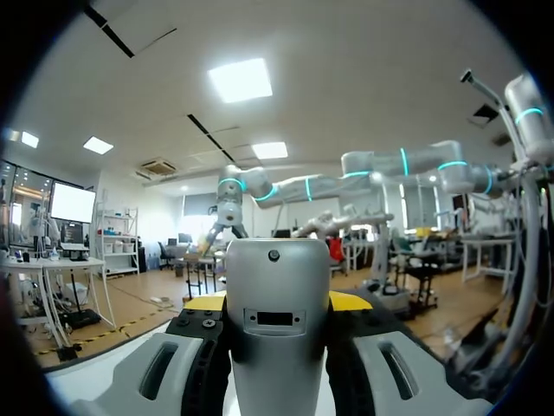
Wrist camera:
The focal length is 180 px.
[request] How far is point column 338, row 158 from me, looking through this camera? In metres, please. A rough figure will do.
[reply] 3.7 metres
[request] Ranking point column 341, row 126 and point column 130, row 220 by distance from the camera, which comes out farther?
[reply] Point column 130, row 220
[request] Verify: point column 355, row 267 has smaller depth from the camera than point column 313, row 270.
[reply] No
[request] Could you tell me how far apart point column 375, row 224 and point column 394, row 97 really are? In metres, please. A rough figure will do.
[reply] 1.7 metres
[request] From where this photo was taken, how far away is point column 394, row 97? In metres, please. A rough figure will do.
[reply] 1.7 metres
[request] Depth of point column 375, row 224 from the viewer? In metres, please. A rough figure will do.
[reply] 1.9 metres
